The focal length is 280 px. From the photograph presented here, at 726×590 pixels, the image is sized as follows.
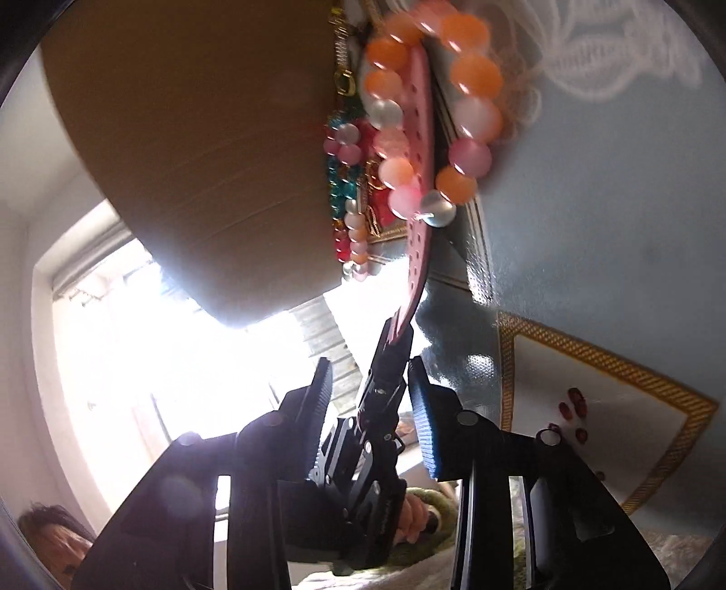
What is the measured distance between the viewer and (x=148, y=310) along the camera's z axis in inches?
80.96

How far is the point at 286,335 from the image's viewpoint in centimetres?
236.6

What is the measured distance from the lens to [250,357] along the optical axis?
222.9 cm

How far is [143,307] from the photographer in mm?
2044

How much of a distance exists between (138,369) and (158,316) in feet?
1.831

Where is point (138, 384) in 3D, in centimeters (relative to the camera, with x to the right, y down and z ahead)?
(-210.8, 77.9, 178.0)

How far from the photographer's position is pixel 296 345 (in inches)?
92.58

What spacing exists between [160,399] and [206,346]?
0.706 meters

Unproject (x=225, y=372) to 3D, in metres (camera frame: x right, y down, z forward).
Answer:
(-1.262, 0.641, 2.136)

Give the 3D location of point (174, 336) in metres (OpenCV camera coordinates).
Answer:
(-1.808, 0.352, 2.085)

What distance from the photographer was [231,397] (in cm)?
207.1

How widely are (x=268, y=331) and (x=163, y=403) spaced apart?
125.8cm

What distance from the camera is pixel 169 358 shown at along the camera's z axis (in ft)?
6.630

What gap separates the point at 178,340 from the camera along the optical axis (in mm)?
2091

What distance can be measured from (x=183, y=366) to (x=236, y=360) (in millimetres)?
543

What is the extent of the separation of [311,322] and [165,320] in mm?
1439

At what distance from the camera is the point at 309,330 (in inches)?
95.60
